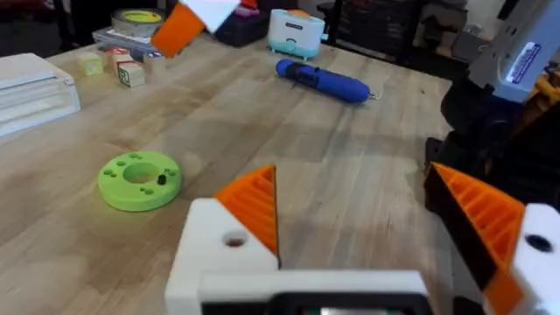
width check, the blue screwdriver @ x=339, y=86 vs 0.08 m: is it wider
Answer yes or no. No
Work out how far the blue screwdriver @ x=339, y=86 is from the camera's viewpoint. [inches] 25.0 in
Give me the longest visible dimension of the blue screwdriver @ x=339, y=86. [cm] 23.0 cm
